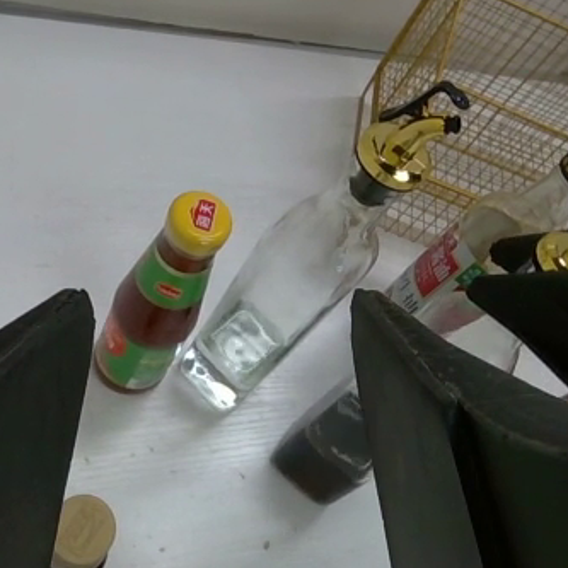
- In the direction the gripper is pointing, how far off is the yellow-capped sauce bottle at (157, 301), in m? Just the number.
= 0.120
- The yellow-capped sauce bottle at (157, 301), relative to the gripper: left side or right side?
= left
